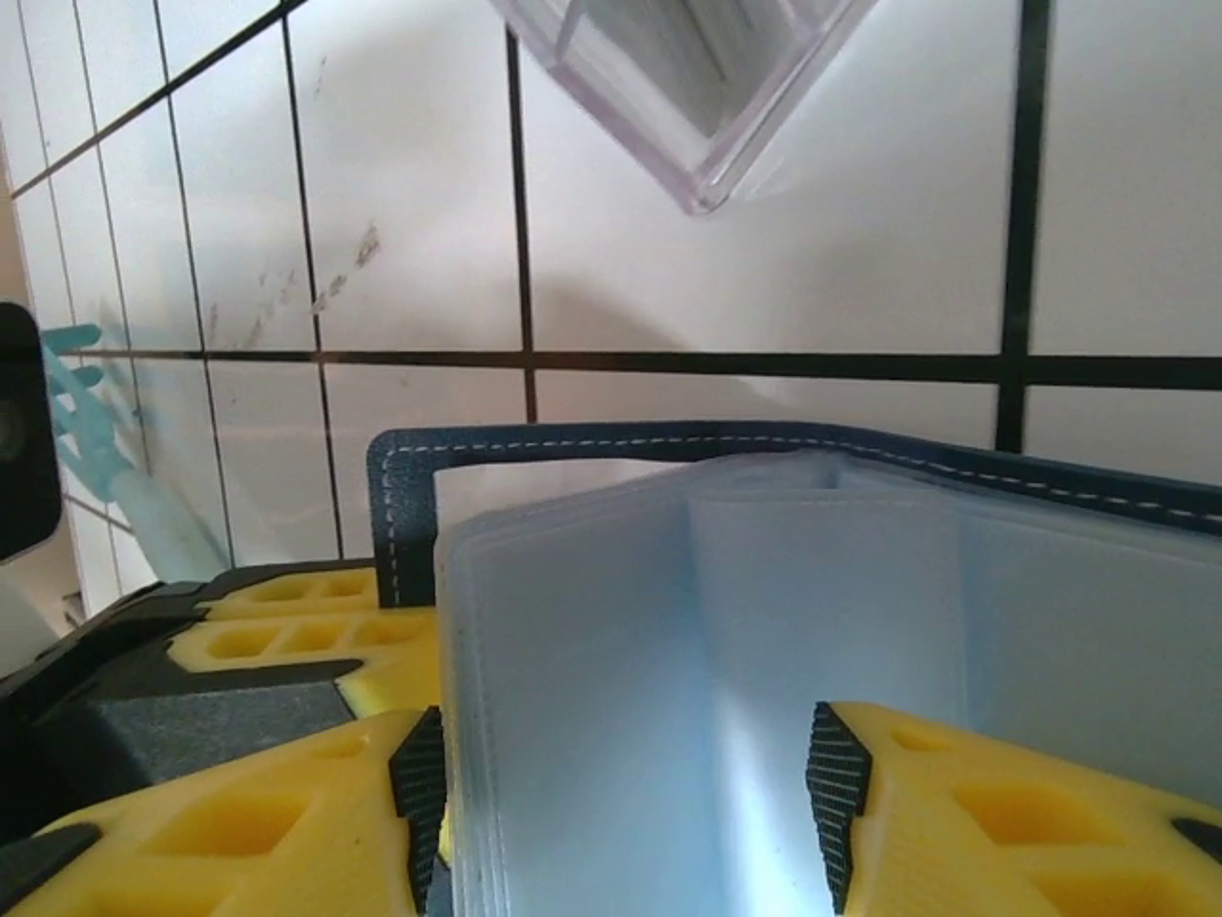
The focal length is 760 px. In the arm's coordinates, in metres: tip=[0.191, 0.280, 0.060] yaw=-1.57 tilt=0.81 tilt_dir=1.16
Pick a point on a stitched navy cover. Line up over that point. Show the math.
Stitched navy cover: at (575, 446)
Spot straight below the gripper: (687, 710)
Error right in the picture ≈ -0.031 m
Error up in the picture ≈ 0.032 m
Picture right, in the arm's axes = (cos(yaw), sin(yaw)) = (cos(-1.57), sin(-1.57)) = (0.001, -1.000)
Picture up, in the arm's axes = (-sin(yaw), cos(yaw)) = (1.000, 0.001)
Move = error right × picture right + error up × picture up = -0.031 × (0.001, -1.000) + 0.032 × (1.000, 0.001) = (0.032, 0.031) m
Target = tip + move = (0.191, 0.280) + (0.032, 0.031) = (0.223, 0.311) m
Distance to move = √(0.032² + 0.031²) = 0.045 m
Lined up already (within 0.02 m)? 0.045 ≥ 0.02, so no
